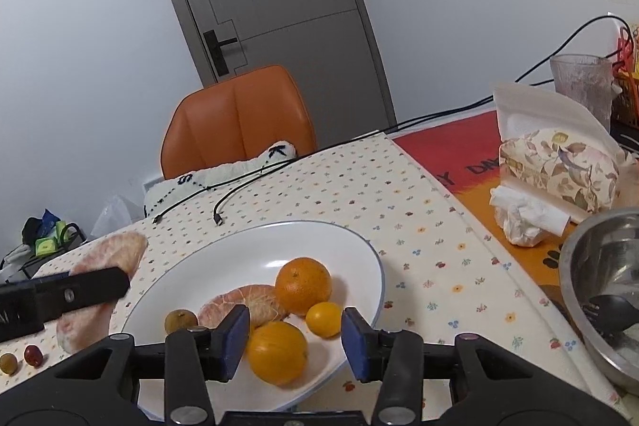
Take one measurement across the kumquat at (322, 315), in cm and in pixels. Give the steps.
Actual span ≈ 2.4 cm
Endpoints: (321, 337), (324, 301)
Apparent span = √((324 - 321)² + (337 - 301)²) = 36 px
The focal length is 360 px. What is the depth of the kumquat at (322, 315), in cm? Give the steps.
Distance = focal length · actual span / apparent span = 360 · 2.4 / 36 = 24.0 cm
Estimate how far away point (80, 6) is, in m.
1.311
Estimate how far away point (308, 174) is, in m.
0.514
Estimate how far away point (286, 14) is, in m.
1.507
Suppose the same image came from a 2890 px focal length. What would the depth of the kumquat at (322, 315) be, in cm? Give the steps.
Distance = focal length · actual span / apparent span = 2890 · 2.4 / 36 = 192.7 cm
